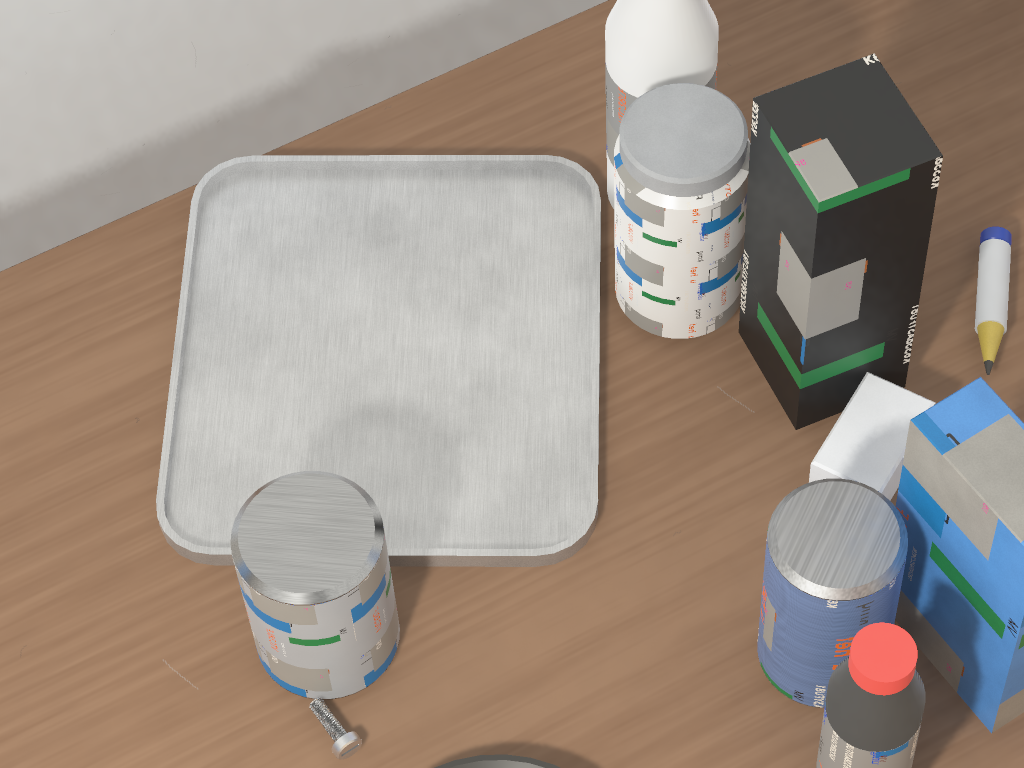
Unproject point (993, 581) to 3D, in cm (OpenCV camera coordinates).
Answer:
(22.2, 9.1, 119.2)

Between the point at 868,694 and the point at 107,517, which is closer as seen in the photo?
the point at 868,694

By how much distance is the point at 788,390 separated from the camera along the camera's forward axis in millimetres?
1374

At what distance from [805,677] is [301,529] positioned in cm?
25.8

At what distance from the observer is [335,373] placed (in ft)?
4.646

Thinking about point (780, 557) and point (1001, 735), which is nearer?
point (780, 557)

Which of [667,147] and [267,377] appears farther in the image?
[267,377]

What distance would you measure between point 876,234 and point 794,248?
0.137 feet

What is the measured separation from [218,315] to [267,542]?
238 mm

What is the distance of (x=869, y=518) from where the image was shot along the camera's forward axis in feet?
3.993

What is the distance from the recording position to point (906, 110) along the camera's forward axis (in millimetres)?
1244

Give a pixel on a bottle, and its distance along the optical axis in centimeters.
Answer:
[873,703], 116.9 centimeters

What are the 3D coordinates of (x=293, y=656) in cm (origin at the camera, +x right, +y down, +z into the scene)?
(-10.8, 13.4, 127.1)

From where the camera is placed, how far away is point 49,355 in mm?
1434

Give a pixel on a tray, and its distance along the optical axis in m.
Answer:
[392,351], 1.423 m

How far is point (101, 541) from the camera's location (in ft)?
4.486

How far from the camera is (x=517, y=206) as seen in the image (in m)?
1.474

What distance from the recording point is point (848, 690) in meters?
1.176

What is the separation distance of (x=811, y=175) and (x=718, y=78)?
1.015ft
